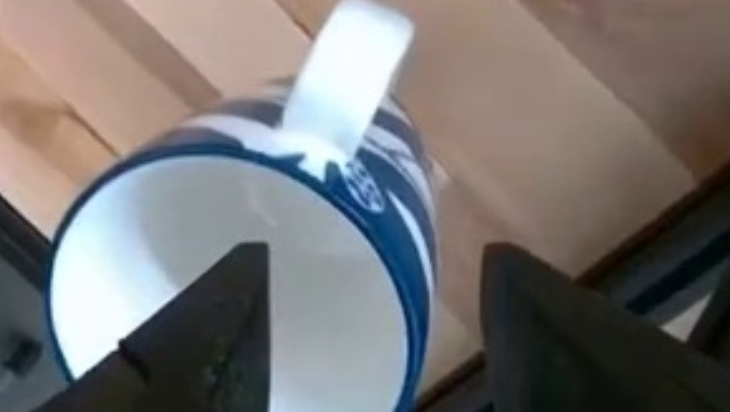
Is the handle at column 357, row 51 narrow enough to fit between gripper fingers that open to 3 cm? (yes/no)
yes
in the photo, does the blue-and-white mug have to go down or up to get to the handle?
up
